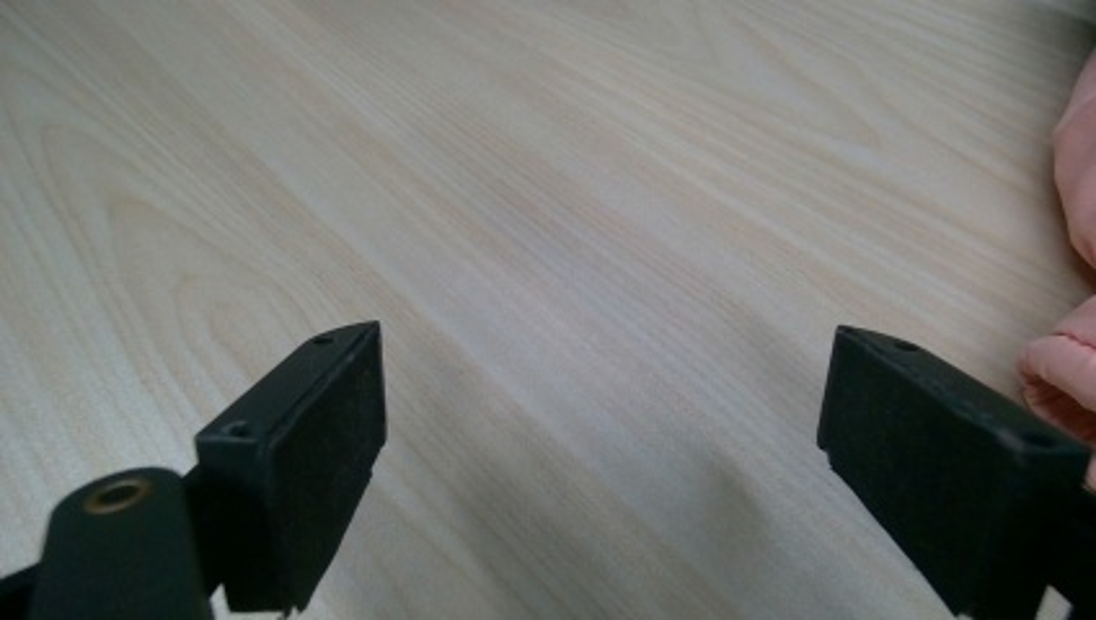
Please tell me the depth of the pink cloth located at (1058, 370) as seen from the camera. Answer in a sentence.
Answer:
The estimated depth of the pink cloth located at (1058, 370) from the camera is 4.3 inches.
